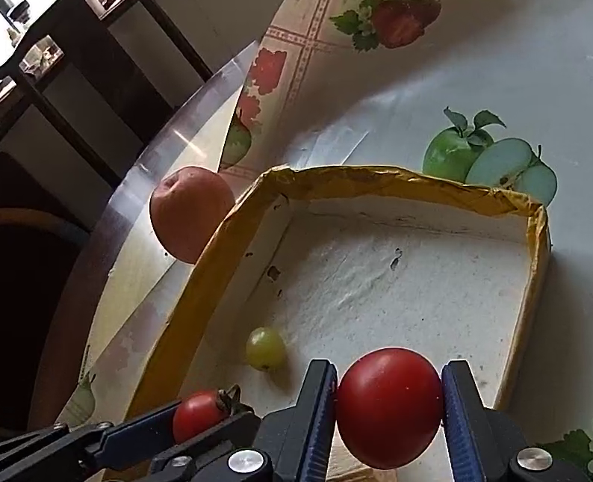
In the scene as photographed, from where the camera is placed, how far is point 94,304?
1.618 feet

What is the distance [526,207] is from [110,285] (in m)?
0.442

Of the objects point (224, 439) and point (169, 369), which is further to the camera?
point (169, 369)

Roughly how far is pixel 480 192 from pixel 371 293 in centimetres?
8.7

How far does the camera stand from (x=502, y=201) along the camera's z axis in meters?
0.217

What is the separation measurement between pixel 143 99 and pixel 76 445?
1.077 metres

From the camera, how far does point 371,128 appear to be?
13.10 inches

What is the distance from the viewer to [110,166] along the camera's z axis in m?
1.151

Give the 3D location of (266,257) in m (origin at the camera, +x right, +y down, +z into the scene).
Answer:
(-0.020, 0.011, 0.318)

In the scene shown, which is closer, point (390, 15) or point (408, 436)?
point (408, 436)

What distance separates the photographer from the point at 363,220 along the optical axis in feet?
0.972

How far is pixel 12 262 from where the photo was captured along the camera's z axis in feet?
3.685

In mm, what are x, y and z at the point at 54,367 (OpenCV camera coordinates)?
(-292, 142, 477)

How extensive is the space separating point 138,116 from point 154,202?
0.877m

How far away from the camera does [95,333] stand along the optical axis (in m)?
0.460

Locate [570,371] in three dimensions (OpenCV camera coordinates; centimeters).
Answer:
(12.8, 6.3, 18.4)

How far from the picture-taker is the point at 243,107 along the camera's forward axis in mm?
383

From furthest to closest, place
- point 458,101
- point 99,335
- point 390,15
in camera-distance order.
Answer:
point 99,335 > point 390,15 > point 458,101

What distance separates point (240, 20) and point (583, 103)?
1.146 meters

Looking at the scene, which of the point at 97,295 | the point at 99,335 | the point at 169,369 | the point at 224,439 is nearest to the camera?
the point at 224,439

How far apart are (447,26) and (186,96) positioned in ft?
3.244

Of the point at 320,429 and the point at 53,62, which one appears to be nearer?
the point at 320,429

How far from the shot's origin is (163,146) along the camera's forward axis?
2.045 ft
